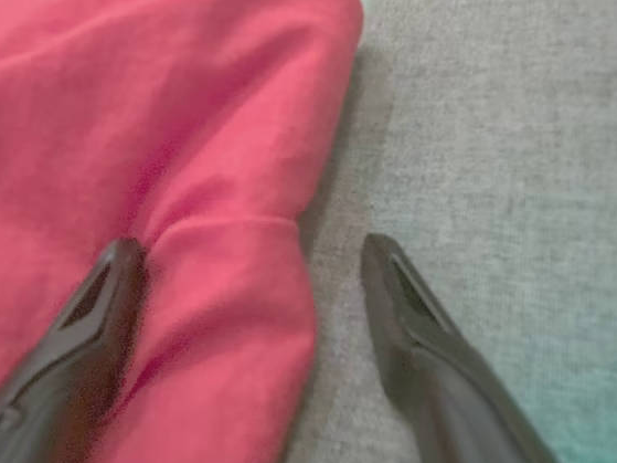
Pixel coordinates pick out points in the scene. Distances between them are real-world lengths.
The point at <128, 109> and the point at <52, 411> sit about 5.6 centimetres from each other.
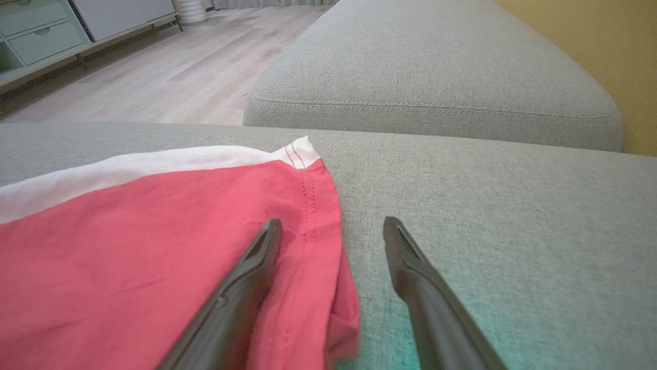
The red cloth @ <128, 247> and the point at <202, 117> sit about 112.7 centimetres from each other.
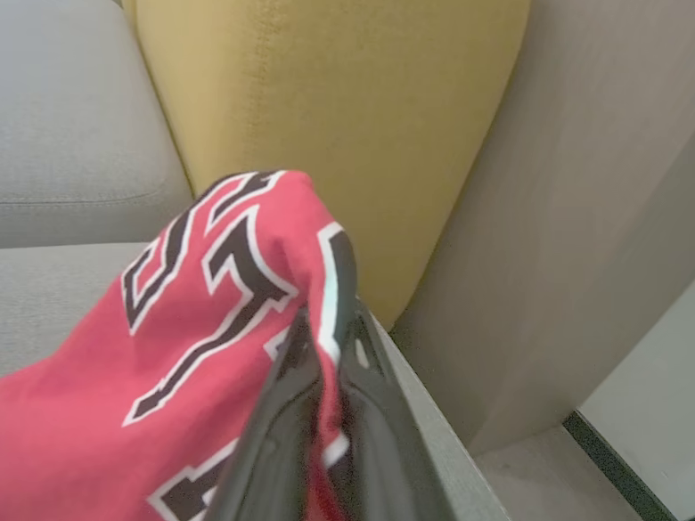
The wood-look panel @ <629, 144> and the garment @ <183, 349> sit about 44.8 centimetres from each other.
